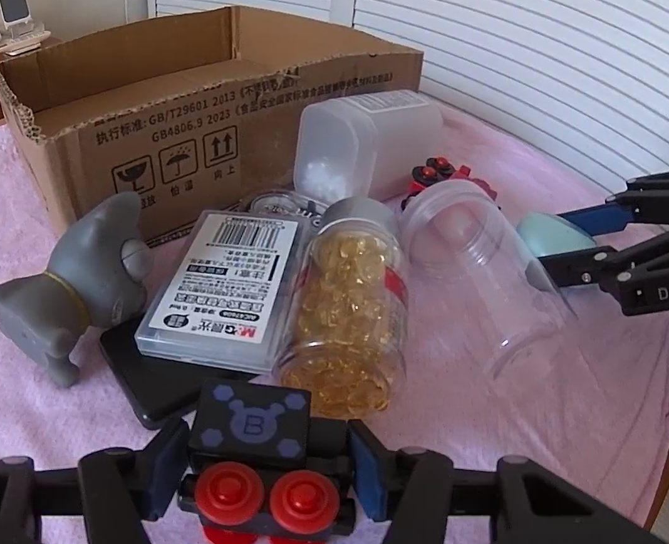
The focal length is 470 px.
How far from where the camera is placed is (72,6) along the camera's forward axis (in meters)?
1.005

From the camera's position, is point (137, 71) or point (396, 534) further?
point (137, 71)

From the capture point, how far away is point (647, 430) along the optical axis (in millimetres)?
180

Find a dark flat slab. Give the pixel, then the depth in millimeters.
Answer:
(160, 380), 163 millimeters

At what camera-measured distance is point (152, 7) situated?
3.736 ft

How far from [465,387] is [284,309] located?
0.083 m

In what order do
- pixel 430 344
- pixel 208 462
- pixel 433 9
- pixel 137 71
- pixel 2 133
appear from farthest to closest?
pixel 433 9
pixel 137 71
pixel 2 133
pixel 430 344
pixel 208 462

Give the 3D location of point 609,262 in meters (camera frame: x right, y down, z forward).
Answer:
(0.137, -0.008, 0.203)

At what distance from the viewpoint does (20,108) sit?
186mm

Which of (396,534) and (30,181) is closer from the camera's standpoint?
(396,534)

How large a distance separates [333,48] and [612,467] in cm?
34.9

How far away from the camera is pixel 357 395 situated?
0.161m

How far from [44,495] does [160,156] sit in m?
0.166

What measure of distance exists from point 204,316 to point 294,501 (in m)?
0.089

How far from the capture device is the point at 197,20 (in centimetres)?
40.9

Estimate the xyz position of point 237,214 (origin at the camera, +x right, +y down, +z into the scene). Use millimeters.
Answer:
(-47, -29, 226)

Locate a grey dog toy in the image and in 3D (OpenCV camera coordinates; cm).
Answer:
(72,299), at (-9.8, 0.9, 15.6)

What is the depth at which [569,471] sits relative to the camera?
0.162 metres

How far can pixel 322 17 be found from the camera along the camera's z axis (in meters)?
0.774

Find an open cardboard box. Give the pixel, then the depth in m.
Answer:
(210, 104), 0.208 m

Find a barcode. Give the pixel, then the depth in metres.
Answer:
(248, 232), 0.214 metres
